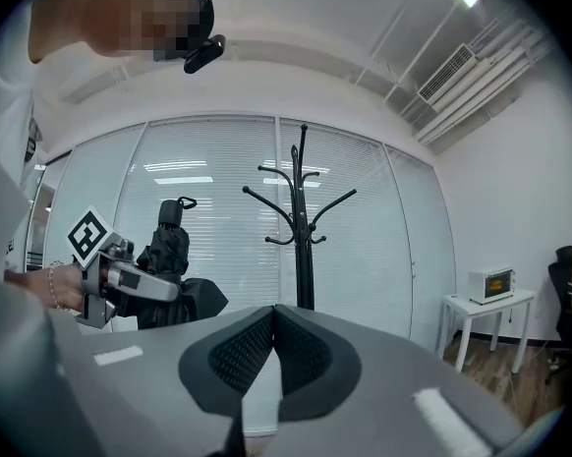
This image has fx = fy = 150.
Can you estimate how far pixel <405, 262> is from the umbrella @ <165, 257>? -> 1609 mm
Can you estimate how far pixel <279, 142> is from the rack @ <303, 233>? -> 883 mm
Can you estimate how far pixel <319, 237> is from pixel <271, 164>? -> 618 mm
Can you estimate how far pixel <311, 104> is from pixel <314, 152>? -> 654 mm
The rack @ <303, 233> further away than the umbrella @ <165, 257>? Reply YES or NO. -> YES
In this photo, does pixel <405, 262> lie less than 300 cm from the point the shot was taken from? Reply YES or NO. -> YES
